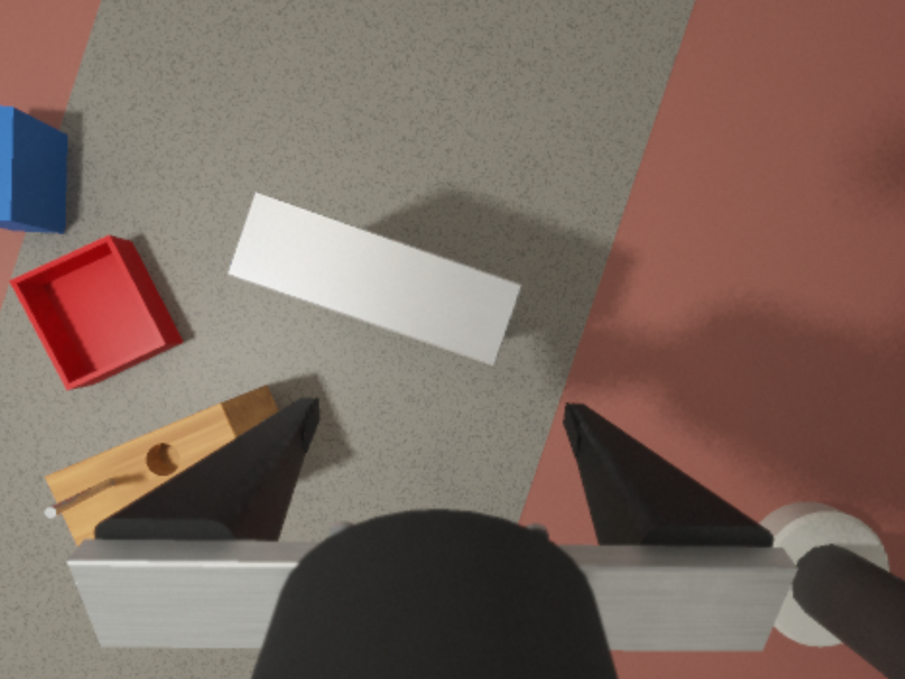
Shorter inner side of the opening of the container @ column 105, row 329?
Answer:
2 inches
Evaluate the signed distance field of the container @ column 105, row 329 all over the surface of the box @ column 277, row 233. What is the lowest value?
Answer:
3 inches
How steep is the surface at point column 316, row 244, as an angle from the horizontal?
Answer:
0 degrees
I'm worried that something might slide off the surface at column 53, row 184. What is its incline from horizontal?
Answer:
90 degrees
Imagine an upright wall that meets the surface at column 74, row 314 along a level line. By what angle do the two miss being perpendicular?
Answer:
0 degrees
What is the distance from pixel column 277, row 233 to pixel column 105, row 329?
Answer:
8 inches
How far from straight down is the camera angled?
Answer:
4 degrees
